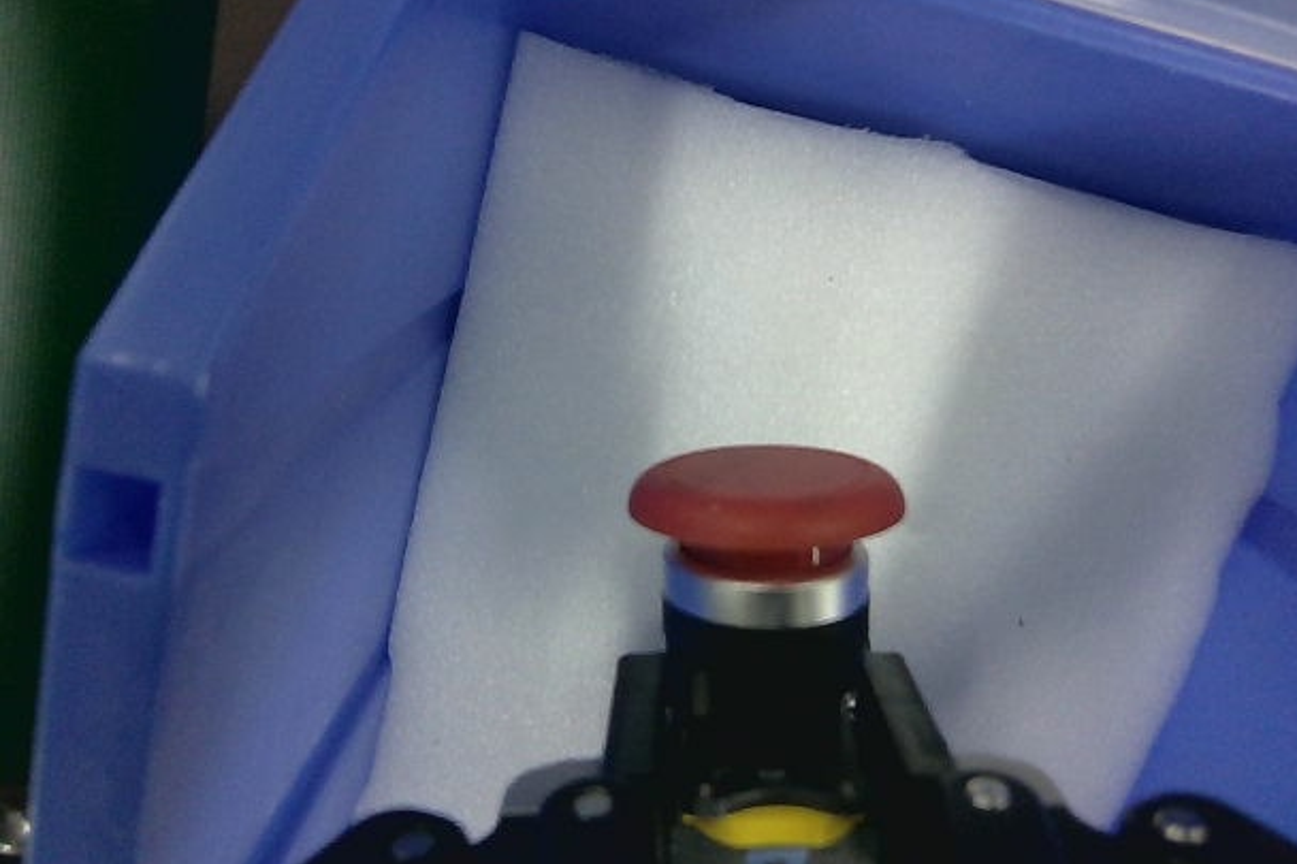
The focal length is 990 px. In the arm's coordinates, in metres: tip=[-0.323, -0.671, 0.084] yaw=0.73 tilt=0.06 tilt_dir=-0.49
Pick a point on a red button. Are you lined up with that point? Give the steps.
Red button: pixel (751, 510)
Going straight down, the gripper lands at: (760, 716)
Offset right in the image ≈ -0.001 m
Offset up in the image ≈ 0.039 m
Image right, in the arm's axes = (cos(yaw), sin(yaw)) = (cos(0.73), sin(0.73)) = (0.745, 0.667)
Image up, in the arm's axes = (-sin(yaw), cos(yaw)) = (-0.667, 0.745)
Move = offset right * image right + offset up * image up = -0.001 * (0.745, 0.667) + 0.039 * (-0.667, 0.745) = (-0.027, 0.028) m
Target = tip + move = (-0.323, -0.671) + (-0.027, 0.028) = (-0.350, -0.643) m
Length of the move = sqrt((-0.027)^2 + 0.028^2) = 0.039 m
Lined up (within 0.02 m)? 0.039 >= 0.02, so no
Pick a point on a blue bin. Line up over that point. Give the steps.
Blue bin: pixel (1116, 37)
Going straight down, the gripper lands at: (760, 716)
Offset right in the image ≈ 0.059 m
Offset up in the image ≈ 0.107 m
Image right, in the arm's axes = (cos(yaw), sin(yaw)) = (cos(0.73), sin(0.73)) = (0.745, 0.667)
Image up, in the arm's axes = (-sin(yaw), cos(yaw)) = (-0.667, 0.745)
Move = offset right * image right + offset up * image up = 0.059 * (0.745, 0.667) + 0.107 * (-0.667, 0.745) = (-0.027, 0.119) m
Target = tip + move = (-0.323, -0.671) + (-0.027, 0.119) = (-0.350, -0.552) m
Length of the move = sqrt((-0.027)^2 + 0.119^2) = 0.122 m
Lined up already (within 0.02 m)? 0.122 >= 0.02, so no
